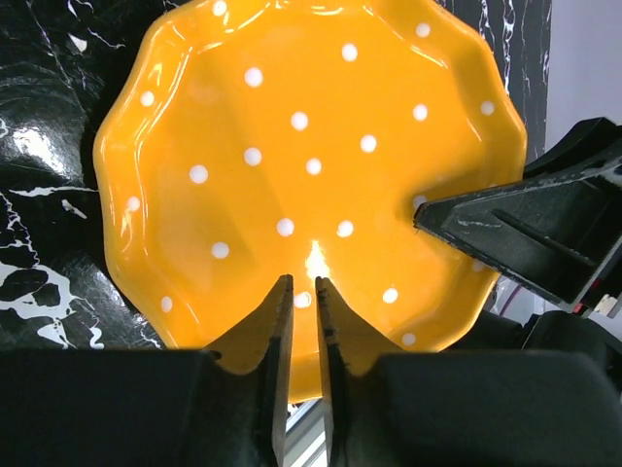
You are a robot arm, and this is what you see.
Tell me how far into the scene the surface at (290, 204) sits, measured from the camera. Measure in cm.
About 18.0 cm
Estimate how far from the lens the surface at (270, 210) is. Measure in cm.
About 17.8 cm
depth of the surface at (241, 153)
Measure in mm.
About 171 mm
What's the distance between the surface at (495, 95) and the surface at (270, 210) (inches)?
About 4.7 in
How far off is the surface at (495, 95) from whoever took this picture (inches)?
About 7.0 in
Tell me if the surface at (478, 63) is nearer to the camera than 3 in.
No
